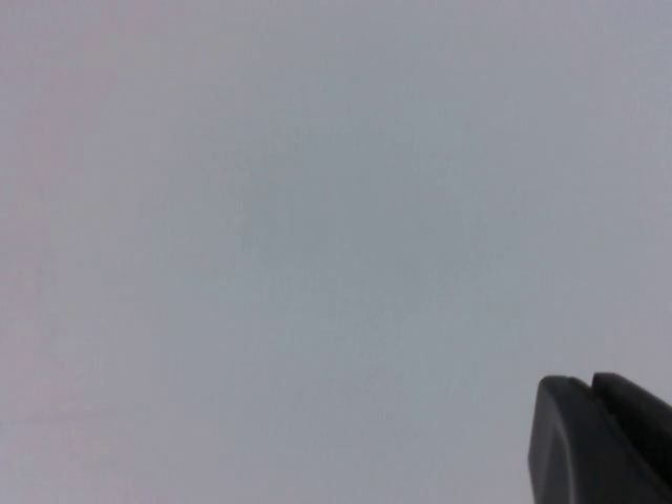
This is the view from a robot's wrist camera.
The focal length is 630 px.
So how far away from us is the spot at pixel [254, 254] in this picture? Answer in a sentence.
The spot at pixel [254, 254] has a depth from the camera of 13.6 in.
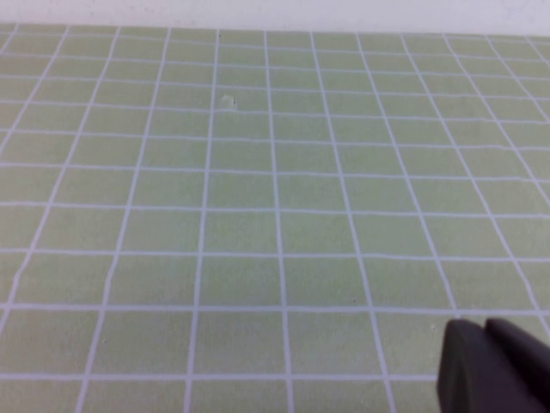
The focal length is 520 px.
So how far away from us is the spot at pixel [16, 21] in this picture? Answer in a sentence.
The spot at pixel [16, 21] has a depth from the camera of 22.0 in.
